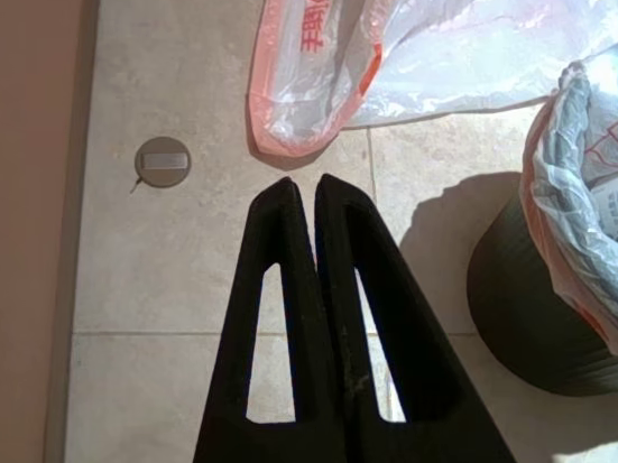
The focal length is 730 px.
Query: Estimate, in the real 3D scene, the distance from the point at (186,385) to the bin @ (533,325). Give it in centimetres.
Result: 31.2 centimetres.
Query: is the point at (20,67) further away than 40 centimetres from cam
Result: Yep.
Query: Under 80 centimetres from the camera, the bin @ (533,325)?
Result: Yep.
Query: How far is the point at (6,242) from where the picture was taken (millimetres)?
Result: 501 millimetres.
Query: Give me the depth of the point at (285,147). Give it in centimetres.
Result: 76.5 centimetres.
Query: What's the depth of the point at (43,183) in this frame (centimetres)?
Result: 59.0 centimetres.
